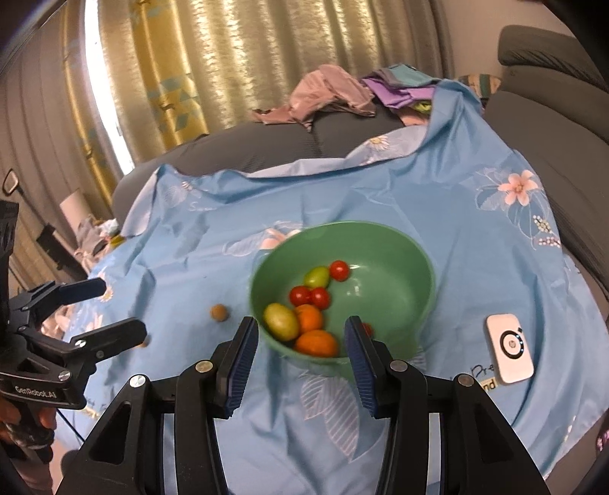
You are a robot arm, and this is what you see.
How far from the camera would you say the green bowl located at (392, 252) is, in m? I'd estimate 0.291 m.
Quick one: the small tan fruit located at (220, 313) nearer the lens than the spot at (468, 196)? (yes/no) yes
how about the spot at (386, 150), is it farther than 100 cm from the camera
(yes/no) no
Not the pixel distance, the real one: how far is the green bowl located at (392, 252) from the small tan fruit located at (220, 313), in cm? My estimate is 25.2 cm.
